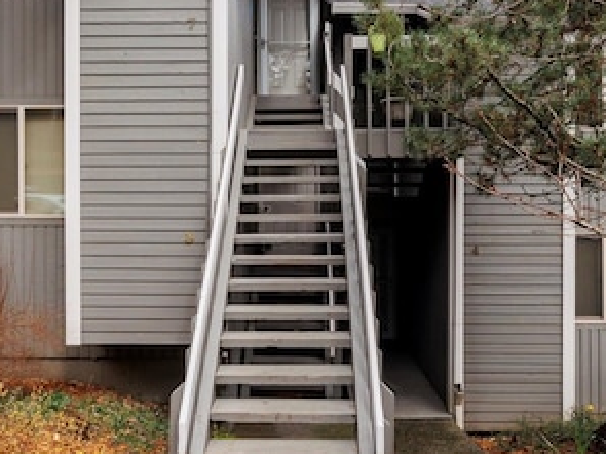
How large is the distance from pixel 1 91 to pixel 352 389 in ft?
15.7

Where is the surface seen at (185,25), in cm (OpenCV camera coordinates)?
(-107, -183, 575)

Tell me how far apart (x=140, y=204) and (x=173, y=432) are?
2738mm

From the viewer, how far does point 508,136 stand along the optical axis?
5430 mm

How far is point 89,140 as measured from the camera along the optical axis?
5.76 metres

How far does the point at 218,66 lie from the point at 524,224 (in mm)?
4353

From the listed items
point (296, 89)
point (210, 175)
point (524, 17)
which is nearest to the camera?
point (524, 17)

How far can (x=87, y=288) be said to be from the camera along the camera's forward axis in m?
5.78

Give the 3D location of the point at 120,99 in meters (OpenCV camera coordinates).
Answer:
(-1.67, -1.16, 5.76)

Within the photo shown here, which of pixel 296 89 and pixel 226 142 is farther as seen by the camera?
pixel 296 89

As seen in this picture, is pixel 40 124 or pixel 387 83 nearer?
pixel 387 83

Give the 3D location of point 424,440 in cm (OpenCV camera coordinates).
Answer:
(116, 204, 616)

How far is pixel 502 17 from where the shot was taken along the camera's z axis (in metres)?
5.11

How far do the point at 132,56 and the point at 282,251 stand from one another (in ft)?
9.10

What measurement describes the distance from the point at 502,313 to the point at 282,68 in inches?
188

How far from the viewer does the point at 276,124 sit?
822 cm

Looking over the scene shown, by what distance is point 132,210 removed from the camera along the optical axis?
5.80 meters

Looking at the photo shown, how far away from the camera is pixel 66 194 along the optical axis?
5.78 metres

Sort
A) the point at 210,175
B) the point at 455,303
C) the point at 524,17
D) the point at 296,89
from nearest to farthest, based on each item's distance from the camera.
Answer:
the point at 524,17, the point at 210,175, the point at 455,303, the point at 296,89

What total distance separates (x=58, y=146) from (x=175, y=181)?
1669 millimetres

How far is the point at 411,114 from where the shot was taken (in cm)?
732

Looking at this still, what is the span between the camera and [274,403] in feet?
13.6

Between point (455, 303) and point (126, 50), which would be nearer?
point (126, 50)
